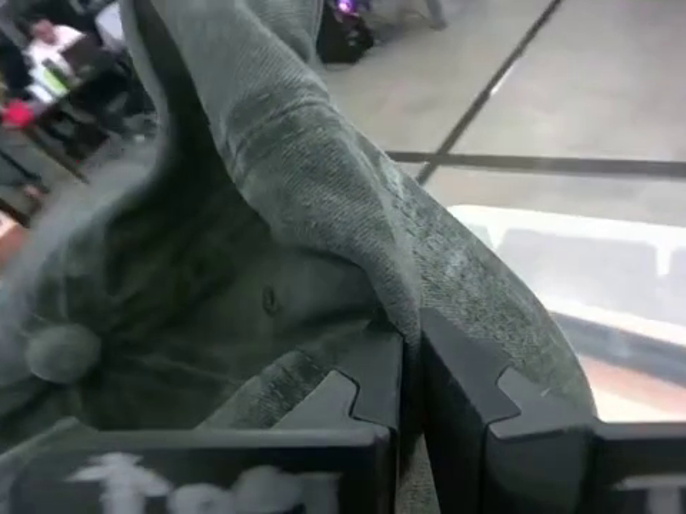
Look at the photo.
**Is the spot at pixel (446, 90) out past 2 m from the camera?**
Yes

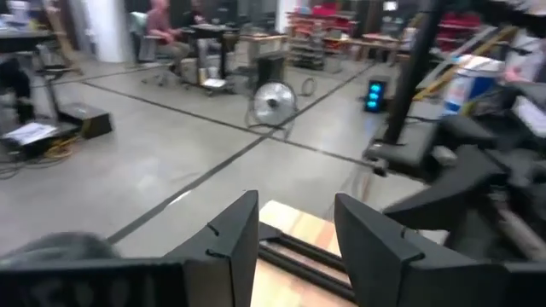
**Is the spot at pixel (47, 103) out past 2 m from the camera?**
Yes

